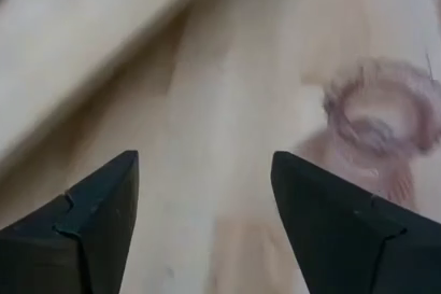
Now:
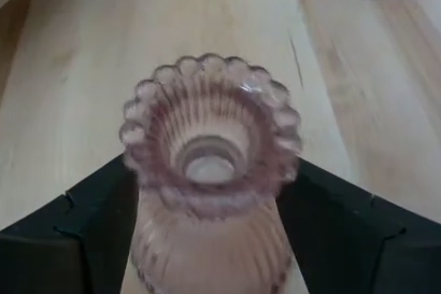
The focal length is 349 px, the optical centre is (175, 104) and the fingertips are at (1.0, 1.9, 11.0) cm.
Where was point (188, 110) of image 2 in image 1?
[361, 96]
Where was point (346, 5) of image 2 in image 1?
out of view
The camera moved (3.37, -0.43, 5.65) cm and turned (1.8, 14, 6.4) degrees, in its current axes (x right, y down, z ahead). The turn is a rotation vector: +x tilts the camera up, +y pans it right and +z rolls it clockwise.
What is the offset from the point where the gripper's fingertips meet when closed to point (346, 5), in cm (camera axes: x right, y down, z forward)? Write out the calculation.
In image 1: out of view, so can't triangulate
Depth by eye ≈ 22.0 cm
Right of the camera = (x − centre x) × depth / focal length = (346 − 175) × 22.0 / 349 = 10.8 cm
Down from the camera = (y − centre y) × depth / focal length = (5 − 104) × 22.0 / 349 = -6.2 cm
Offset = (right, down, depth) − fingertips = (10.8, -6.2, 22.0) − (1.0, 1.9, 11.0) = (9.8, -8.1, 11.0) cm
If I closed now, would that point be between the fingertips? no
